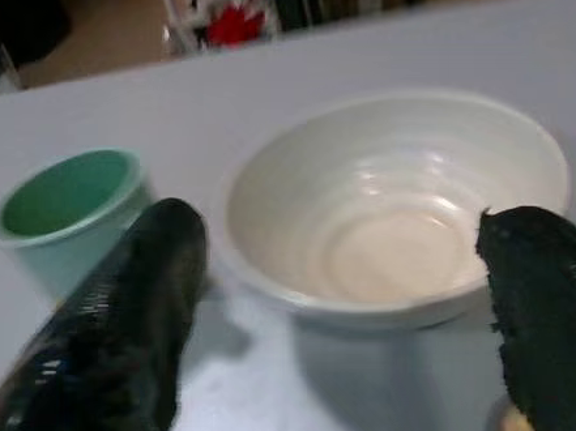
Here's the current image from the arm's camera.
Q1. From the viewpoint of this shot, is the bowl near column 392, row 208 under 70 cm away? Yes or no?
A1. Yes.

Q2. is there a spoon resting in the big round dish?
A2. no, there's no spoon in it.

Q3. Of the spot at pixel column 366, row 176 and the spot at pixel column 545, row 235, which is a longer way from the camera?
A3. spot at pixel column 366, row 176

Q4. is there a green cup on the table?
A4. yes, there's a green cup on the left side of the table.

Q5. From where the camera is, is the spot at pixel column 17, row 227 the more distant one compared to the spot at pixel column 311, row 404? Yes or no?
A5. Yes.

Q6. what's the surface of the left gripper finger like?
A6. it's black and shiny, with bright glints on it.

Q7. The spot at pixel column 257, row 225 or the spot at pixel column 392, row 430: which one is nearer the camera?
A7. spot at pixel column 392, row 430

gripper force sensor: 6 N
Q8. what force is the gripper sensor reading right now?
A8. 6 N

